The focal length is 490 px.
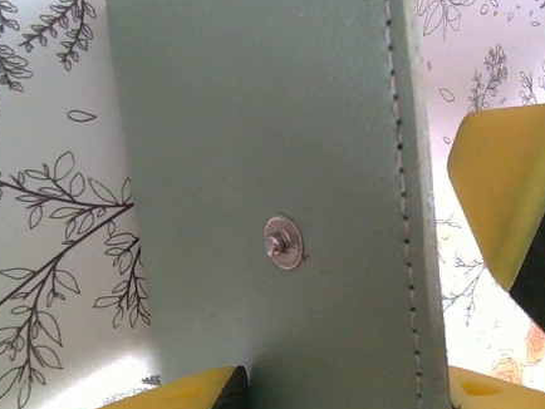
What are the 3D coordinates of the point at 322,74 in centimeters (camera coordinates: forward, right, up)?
(6.9, 0.7, 1.8)

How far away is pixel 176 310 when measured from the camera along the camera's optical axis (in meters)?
0.113

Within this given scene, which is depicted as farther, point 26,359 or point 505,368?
point 505,368

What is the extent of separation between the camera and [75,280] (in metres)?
0.113

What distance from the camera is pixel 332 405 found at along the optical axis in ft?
0.265

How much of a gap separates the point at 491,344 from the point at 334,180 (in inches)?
7.12

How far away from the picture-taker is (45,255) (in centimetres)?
10.9

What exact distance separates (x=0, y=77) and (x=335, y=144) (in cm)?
7.4

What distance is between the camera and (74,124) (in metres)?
0.112

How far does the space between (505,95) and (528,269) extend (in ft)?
0.515

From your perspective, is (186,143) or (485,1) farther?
(485,1)

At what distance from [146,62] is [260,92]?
0.035m

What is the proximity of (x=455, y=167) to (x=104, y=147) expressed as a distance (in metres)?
0.079

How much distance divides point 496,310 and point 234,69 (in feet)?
0.602

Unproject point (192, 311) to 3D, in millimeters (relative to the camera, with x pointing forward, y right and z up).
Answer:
(108, -17, -23)

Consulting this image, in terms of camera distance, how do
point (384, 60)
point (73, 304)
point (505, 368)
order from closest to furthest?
point (384, 60) → point (73, 304) → point (505, 368)

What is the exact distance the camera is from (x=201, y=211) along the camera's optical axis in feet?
0.321

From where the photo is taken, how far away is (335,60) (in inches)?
2.64

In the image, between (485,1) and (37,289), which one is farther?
(485,1)

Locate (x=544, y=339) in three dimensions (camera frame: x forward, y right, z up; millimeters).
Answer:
(242, 143, -71)

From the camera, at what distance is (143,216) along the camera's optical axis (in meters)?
0.115

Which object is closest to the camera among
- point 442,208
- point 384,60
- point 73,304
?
point 384,60

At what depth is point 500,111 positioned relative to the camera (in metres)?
0.091
